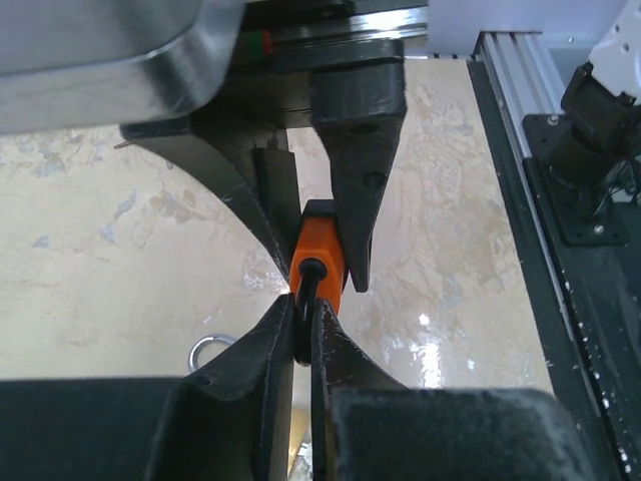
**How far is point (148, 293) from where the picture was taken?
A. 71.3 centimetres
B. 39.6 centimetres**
B

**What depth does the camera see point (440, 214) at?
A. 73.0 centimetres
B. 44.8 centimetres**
B

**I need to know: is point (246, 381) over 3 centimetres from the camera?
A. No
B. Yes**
B

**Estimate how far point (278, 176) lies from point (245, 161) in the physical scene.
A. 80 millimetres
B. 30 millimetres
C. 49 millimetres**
B

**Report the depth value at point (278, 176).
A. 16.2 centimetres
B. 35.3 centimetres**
A

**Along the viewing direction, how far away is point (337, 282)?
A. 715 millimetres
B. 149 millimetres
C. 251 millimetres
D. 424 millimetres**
B

